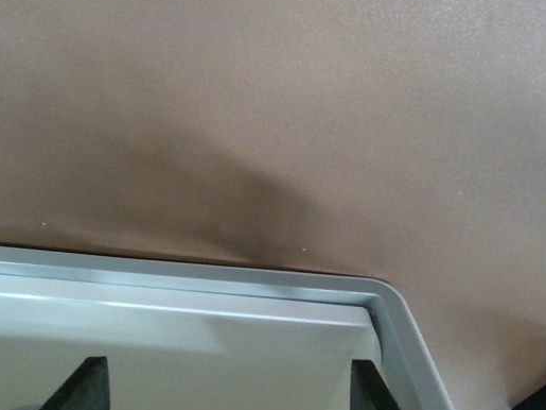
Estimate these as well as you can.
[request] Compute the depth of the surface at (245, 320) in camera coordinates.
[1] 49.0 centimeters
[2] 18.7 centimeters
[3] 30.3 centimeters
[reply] [2]
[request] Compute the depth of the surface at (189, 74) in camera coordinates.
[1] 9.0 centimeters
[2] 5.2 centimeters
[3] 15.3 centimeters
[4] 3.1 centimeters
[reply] [3]
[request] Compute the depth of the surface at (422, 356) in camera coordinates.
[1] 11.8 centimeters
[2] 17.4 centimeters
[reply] [2]
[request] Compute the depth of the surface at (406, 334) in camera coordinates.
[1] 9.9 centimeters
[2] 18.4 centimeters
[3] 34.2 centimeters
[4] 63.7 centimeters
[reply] [2]
